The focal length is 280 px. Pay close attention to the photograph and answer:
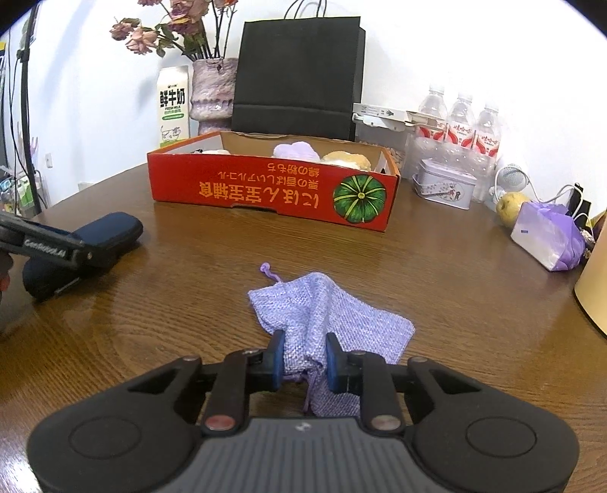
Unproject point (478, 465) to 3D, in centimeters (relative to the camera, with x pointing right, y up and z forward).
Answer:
(3.3, -3.6, 3.7)

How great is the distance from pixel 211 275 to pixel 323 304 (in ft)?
0.364

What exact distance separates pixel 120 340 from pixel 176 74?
24.04 inches

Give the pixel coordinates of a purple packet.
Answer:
(546, 238)

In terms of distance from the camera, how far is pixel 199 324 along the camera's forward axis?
0.599 ft

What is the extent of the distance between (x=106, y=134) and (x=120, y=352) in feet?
3.521

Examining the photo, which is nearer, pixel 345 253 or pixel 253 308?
pixel 253 308

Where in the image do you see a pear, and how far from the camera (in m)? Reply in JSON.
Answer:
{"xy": [510, 208], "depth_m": 0.373}

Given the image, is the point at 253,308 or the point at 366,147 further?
the point at 366,147

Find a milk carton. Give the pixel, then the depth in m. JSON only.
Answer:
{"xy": [173, 110], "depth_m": 0.506}

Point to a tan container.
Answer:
[595,280]

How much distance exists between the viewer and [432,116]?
1.278ft

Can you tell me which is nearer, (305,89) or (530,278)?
(530,278)

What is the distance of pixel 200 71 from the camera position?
465 mm

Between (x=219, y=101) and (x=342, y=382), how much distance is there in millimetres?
613

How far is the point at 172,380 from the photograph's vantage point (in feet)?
0.254

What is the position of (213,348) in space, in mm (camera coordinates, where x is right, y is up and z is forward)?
(-57, -46, 167)

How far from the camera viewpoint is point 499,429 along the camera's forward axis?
45mm

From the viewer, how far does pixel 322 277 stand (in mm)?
185

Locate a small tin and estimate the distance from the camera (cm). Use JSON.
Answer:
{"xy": [444, 183], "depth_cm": 43.3}

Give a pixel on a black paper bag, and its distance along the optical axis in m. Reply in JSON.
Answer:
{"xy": [299, 72], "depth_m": 0.434}

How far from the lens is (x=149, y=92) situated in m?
0.651

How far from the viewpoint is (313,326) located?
14.3 centimetres
